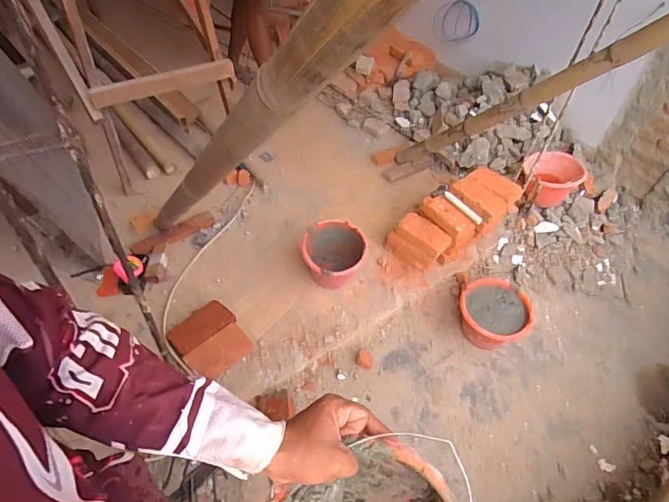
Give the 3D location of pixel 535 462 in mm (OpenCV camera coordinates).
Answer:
(630, 661, 1394)

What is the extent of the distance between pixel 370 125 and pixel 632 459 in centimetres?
202.0

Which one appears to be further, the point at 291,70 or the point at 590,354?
the point at 590,354

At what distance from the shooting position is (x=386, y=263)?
183.0cm

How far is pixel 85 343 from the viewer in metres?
0.374

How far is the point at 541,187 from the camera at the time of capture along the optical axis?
195.0 cm

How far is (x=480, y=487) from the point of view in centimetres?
130.2

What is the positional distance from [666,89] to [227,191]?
2.045m

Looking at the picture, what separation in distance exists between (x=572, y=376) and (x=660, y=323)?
54.1cm

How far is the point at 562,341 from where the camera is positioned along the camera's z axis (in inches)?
66.87

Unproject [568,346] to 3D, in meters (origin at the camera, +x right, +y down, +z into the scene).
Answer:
(0.880, 0.359, 1.679)

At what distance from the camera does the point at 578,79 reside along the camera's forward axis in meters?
1.316

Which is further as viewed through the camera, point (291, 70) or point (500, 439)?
point (500, 439)

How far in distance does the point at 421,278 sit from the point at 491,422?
582 mm

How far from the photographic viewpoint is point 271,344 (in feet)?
5.024

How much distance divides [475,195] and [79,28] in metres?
1.575

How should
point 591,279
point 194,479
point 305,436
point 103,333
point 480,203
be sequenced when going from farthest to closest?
point 591,279
point 480,203
point 194,479
point 305,436
point 103,333

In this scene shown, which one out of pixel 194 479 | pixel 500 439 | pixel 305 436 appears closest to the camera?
pixel 305 436

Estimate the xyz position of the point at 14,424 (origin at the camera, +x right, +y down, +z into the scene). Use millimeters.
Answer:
(-192, 105, 269)

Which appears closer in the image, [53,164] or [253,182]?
[53,164]

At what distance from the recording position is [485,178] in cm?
177.8

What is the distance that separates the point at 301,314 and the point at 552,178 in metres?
1.241

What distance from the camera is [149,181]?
2129mm
